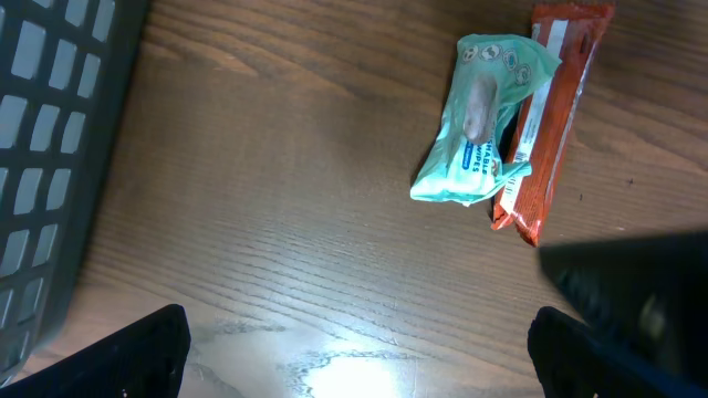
Lateral offset, tool tip to the green wipes packet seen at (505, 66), in millimetres?
right: 93

How far in the gripper's pointing direction does the green wipes packet lie beyond the fingertips, in millimetres?
166

To line the tool tip up with the green wipes packet, do you move up or down in the image?
up

